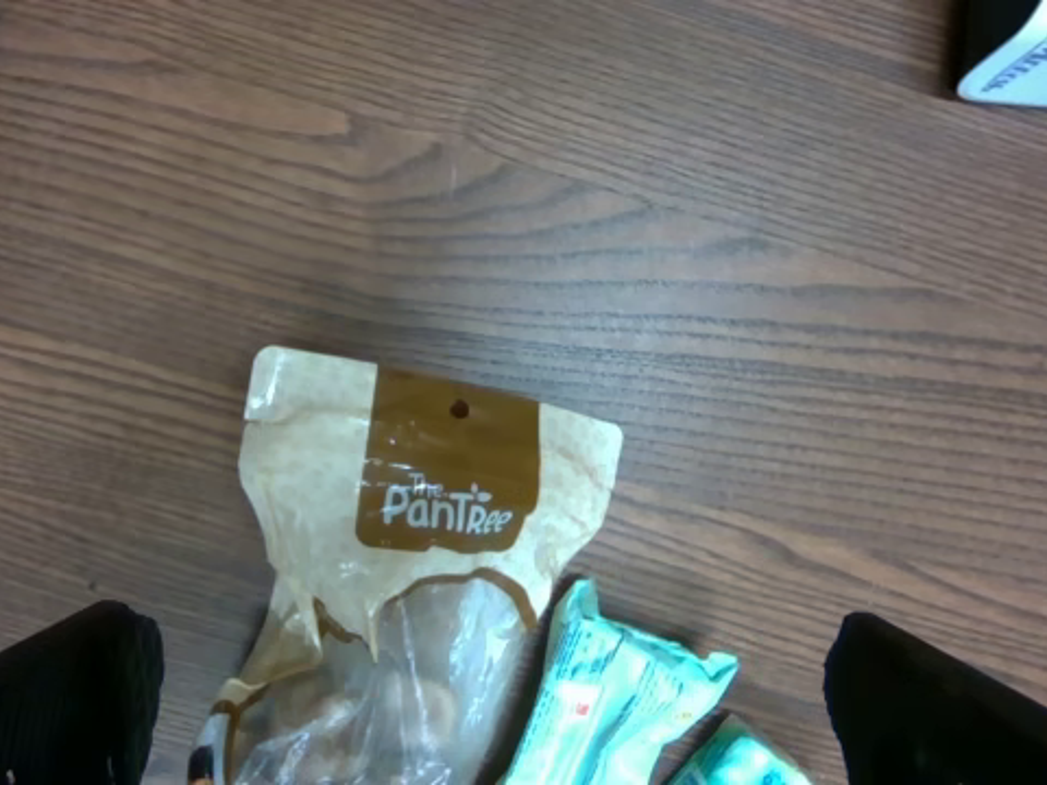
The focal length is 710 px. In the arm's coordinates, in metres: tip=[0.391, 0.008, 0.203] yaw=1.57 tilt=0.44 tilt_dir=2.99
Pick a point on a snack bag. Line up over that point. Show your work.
Snack bag: at (428, 482)
Going straight down, the gripper lands at: (450, 480)
Offset right in the picture ≈ -0.008 m
Offset up in the picture ≈ -0.001 m
Picture right, in the arm's axes = (cos(yaw), sin(yaw)) = (cos(1.57), sin(1.57)) = (0.001, 1.000)
Picture up, in the arm's axes = (-sin(yaw), cos(yaw)) = (-1.000, 0.001)
Move = offset right × picture right + offset up × picture up = -0.008 × (0.001, 1.000) + (-0.001) × (-1.000, 0.001) = (0.001, -0.008) m
New position = tip + move = (0.391, 0.008) + (0.001, -0.008) = (0.392, 0.000) m
Distance to move = √(0.001² + (-0.008)²) = 0.008 m
Lined up to begin with (within 0.02 m)? 0.008 < 0.02, so yes
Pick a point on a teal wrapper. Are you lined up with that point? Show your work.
Teal wrapper: at (631, 687)
Going straight down, the gripper lands at: (450, 480)
Offset right in the picture ≈ 0.073 m
Offset up in the picture ≈ -0.084 m
Picture right, in the arm's axes = (cos(yaw), sin(yaw)) = (cos(1.57), sin(1.57)) = (0.001, 1.000)
Picture up, in the arm's axes = (-sin(yaw), cos(yaw)) = (-1.000, 0.001)
Move = offset right × picture right + offset up × picture up = 0.073 × (0.001, 1.000) + (-0.084) × (-1.000, 0.001) = (0.084, 0.073) m
New position = tip + move = (0.391, 0.008) + (0.084, 0.073) = (0.475, 0.081) m
Distance to move = √(0.084² + 0.073²) = 0.111 m
Lined up (within 0.02 m)? 0.111 ≥ 0.02, so no
